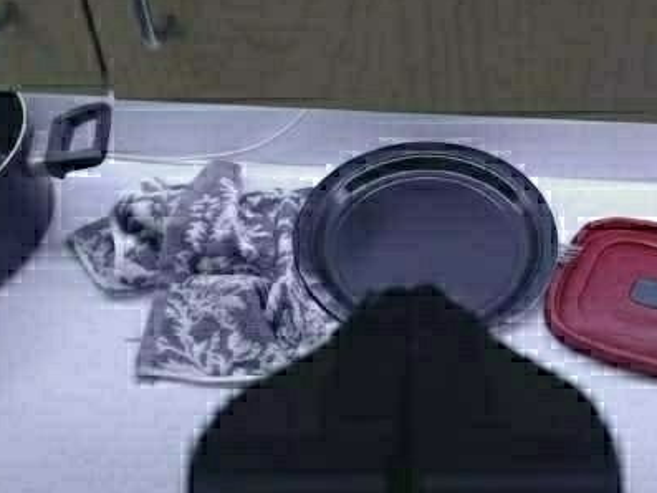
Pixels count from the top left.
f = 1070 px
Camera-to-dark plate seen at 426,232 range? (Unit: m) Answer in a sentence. I'd say 0.877 meters.
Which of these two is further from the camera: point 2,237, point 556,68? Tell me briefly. Probably point 2,237.
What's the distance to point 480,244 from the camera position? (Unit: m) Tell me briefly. Roughly 0.865 meters from the viewpoint.
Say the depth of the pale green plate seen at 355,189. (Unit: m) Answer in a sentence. This image doesn't seem to have a pale green plate in it.
